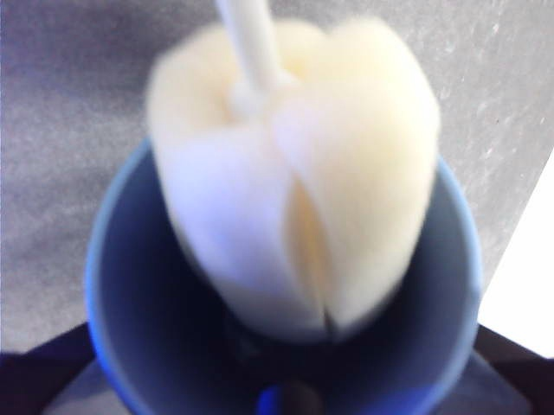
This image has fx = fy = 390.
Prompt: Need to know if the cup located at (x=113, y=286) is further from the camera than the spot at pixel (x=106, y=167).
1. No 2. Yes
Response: 1

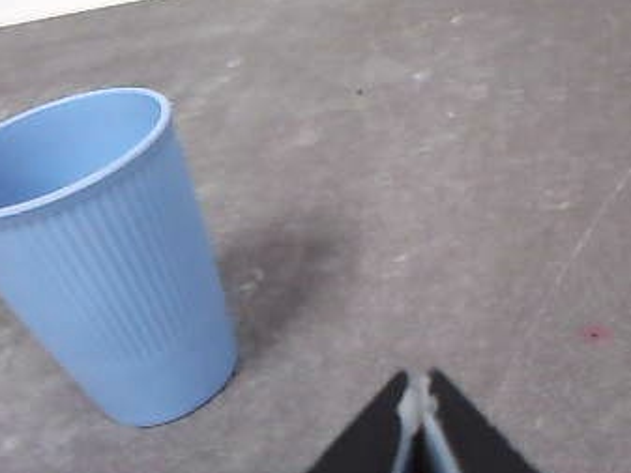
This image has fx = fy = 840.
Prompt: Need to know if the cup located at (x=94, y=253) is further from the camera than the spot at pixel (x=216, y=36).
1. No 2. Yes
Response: 1

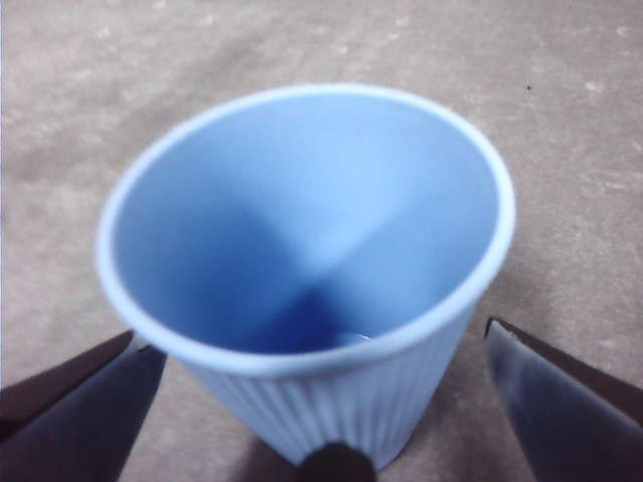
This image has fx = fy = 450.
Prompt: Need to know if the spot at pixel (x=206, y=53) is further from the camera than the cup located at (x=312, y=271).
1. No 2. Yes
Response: 2

